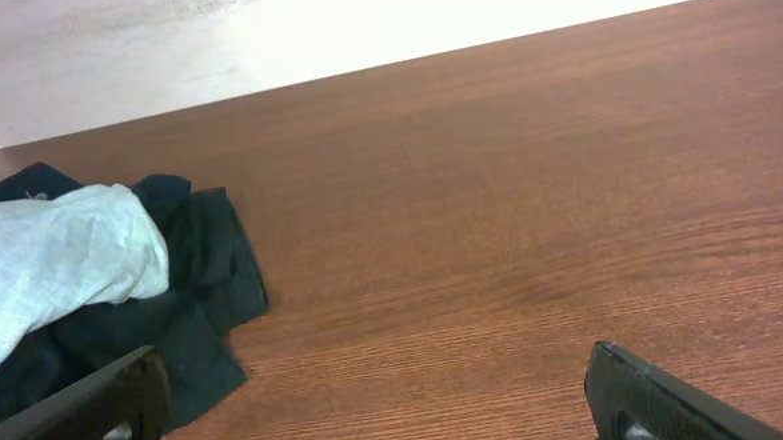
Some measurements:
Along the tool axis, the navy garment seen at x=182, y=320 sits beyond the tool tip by 16.2 centimeters.
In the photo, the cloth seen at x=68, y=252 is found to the left of the gripper.
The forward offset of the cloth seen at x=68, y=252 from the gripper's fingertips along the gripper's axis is 16.0 centimeters.
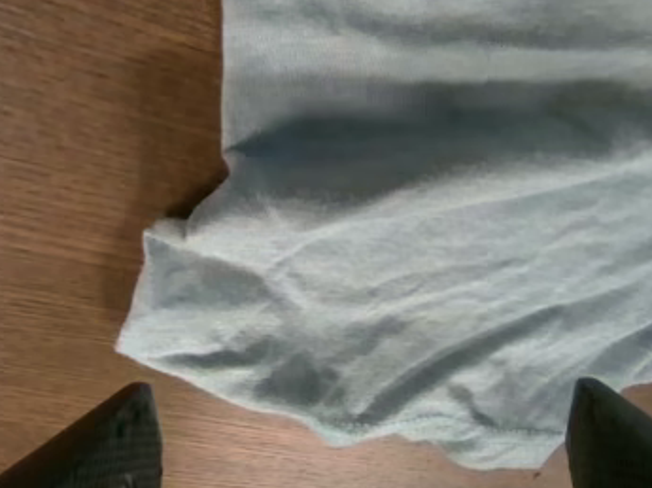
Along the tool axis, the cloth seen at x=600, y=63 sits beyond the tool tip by 6.3 centimeters.
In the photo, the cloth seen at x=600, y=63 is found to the right of the gripper.
